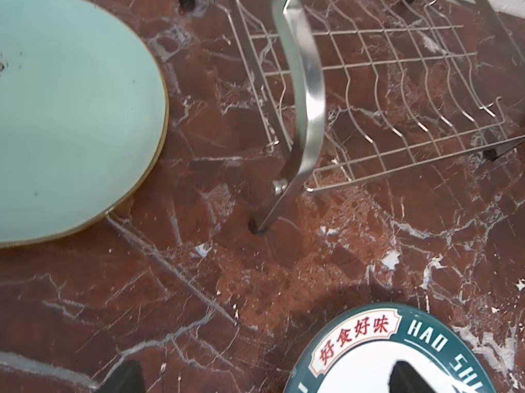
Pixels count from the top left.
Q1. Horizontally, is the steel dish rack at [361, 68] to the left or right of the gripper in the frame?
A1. Right.

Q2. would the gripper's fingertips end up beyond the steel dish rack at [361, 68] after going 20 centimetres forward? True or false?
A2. False.

